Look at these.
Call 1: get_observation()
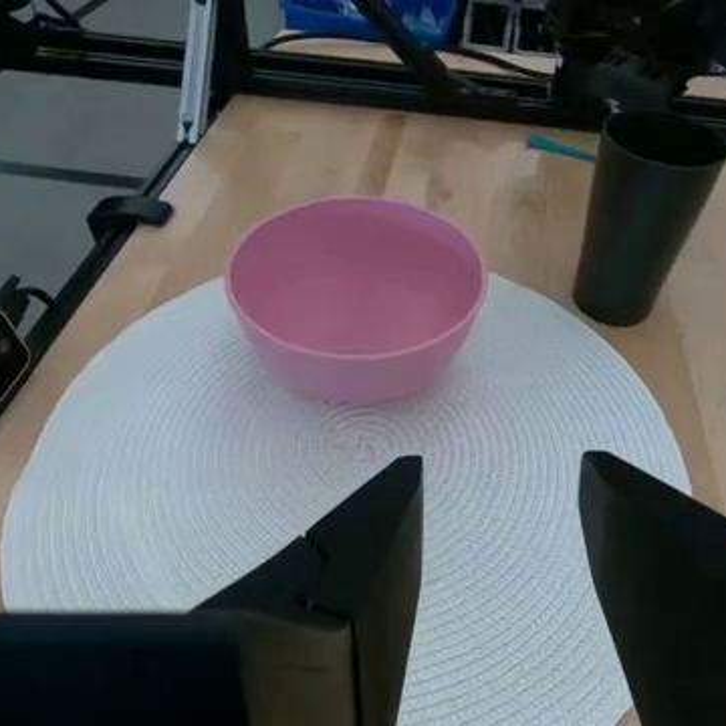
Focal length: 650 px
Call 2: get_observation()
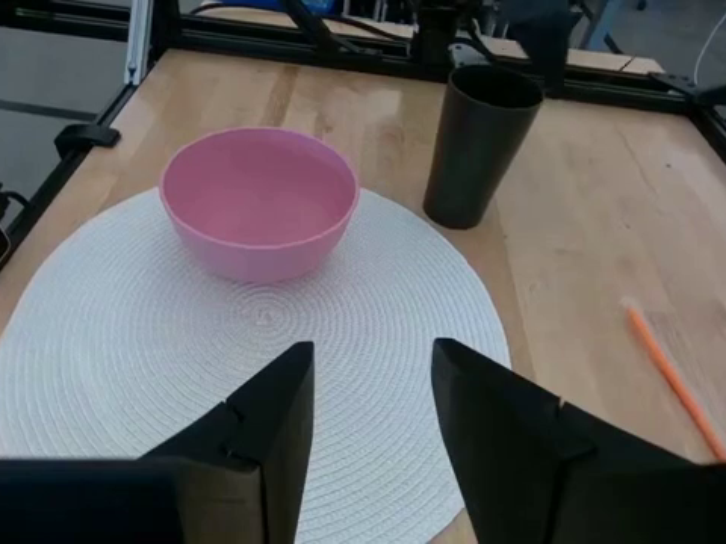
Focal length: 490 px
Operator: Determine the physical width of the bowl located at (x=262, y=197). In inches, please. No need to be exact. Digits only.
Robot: 6
